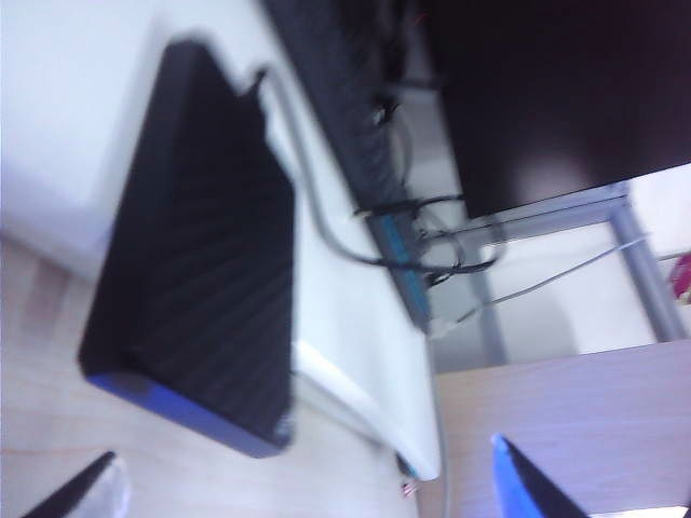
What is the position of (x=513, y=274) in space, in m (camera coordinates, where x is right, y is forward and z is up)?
(0.293, 0.907, -0.026)

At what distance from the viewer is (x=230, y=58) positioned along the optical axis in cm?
20.4

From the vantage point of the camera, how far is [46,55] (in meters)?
0.105

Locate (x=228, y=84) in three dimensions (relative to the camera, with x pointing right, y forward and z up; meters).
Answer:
(-0.043, 0.166, 0.059)

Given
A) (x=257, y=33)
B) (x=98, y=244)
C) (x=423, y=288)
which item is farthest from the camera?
(x=423, y=288)

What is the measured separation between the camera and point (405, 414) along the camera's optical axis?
407 millimetres

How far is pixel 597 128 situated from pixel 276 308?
0.569m

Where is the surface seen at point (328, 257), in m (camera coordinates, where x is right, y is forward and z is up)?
(-0.015, 0.285, 0.002)

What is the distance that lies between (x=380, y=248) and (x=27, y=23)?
13.69 inches

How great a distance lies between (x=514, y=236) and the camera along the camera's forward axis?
0.941 metres

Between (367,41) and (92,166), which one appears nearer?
(92,166)

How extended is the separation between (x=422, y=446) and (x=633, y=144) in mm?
464

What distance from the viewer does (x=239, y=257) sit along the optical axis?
143mm

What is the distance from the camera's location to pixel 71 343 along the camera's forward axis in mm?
165

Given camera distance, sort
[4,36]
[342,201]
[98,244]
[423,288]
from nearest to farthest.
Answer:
[4,36] < [98,244] < [342,201] < [423,288]

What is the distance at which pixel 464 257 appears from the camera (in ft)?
3.072

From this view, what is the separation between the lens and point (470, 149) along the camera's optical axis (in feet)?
2.020

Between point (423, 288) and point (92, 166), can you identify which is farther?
point (423, 288)

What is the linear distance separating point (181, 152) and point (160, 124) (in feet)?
0.036

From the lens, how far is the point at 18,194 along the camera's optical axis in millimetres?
96

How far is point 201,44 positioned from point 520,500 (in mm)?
149

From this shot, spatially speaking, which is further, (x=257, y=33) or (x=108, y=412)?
(x=257, y=33)

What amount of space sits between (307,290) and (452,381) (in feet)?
1.744
